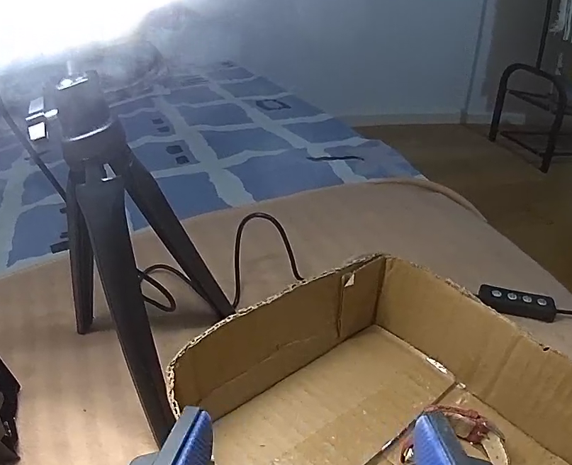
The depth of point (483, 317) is 9.2in.
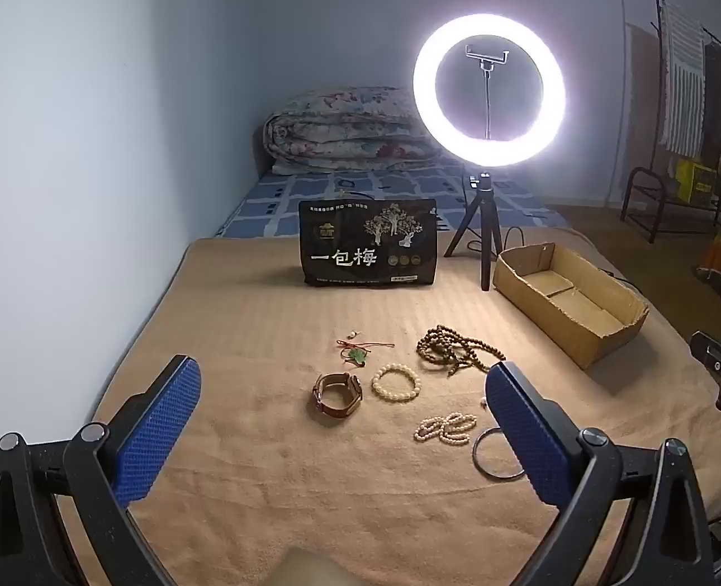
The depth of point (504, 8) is 48.2in.
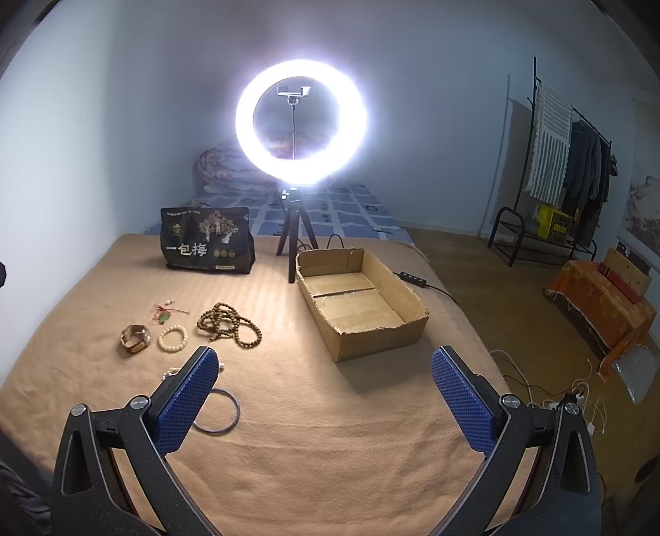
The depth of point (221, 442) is 9.4in.
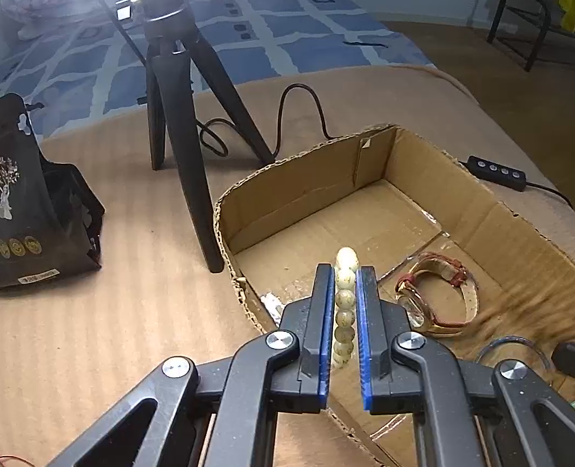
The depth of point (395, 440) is 6.6in.
